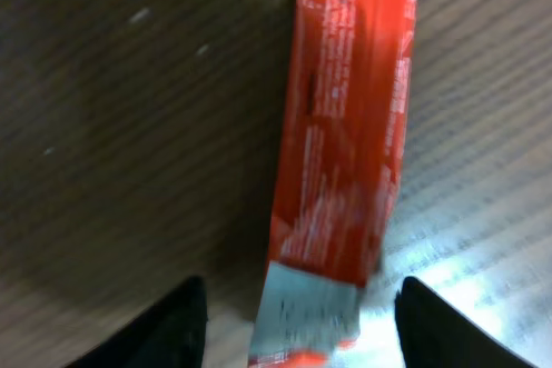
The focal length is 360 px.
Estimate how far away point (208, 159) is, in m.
0.101
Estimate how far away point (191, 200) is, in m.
0.103
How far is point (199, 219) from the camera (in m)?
0.104
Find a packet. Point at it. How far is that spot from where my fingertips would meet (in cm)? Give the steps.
Where the fingertips would meet: at (295, 296), depth ~ 9.5 cm
Packet: at (354, 27), depth ~ 8.1 cm
Forward = object depth - fingertip depth = 8.1 - 9.5 = -1.4 cm
Right of the fingertips ~ 1.4 cm
Down from the fingertips ~ -6.6 cm
Straight-line distance = sqrt(forward**2 + right**2 + down**2) = sqrt((-1.4)**2 + 1.4**2 + (-6.6)**2) = 6.9 cm
